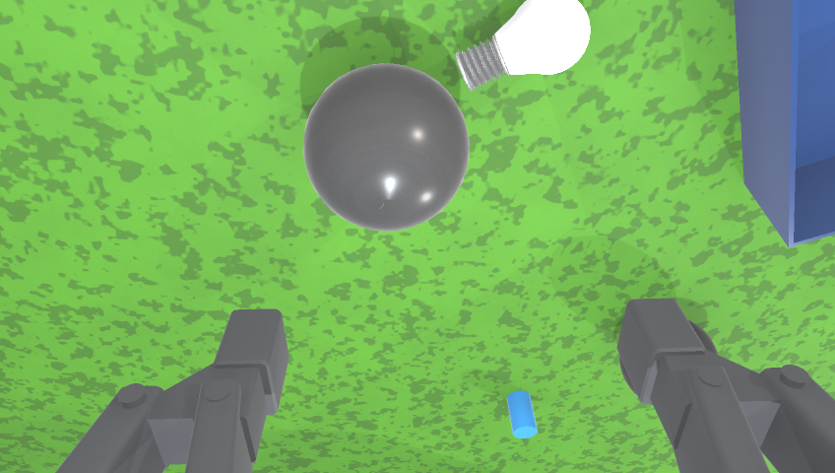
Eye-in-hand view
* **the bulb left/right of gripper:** Right.
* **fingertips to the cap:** 32cm.
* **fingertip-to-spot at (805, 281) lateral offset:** 24cm to the right.
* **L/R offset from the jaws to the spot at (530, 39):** 4cm to the right.
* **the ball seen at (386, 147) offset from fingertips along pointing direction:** 9cm.
